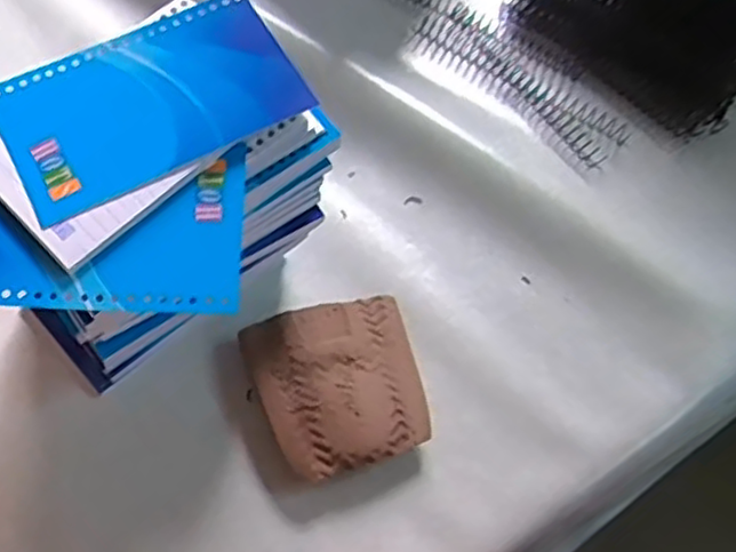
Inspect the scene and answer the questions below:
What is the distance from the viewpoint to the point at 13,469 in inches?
15.37

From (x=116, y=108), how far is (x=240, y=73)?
0.06 m

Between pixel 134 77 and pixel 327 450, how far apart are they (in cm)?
20.7

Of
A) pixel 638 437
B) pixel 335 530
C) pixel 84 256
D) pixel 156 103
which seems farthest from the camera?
pixel 638 437

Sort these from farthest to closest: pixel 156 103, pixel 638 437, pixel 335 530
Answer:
pixel 638 437 > pixel 335 530 > pixel 156 103

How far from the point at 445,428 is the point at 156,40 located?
0.25 metres

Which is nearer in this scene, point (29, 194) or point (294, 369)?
point (29, 194)

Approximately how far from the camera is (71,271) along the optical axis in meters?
0.30

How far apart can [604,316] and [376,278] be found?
131 mm

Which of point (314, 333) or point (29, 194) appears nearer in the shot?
point (29, 194)

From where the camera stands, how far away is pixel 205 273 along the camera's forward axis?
1.010ft

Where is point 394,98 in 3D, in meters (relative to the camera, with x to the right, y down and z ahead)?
(0.015, -0.115, 0.517)

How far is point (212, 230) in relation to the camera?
31.6cm

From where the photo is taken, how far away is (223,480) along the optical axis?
1.316ft

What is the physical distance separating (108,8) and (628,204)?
0.37 m

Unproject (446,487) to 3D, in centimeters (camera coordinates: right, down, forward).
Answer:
(3.9, 11.2, 41.1)

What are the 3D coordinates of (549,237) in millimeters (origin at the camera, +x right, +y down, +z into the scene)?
(105, -22, 481)

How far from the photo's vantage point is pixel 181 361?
16.74 inches

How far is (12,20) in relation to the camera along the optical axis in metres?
0.53

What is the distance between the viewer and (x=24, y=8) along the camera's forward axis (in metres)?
0.53

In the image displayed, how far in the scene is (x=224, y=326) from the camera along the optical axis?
1.433 feet

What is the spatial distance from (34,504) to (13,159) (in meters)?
0.19
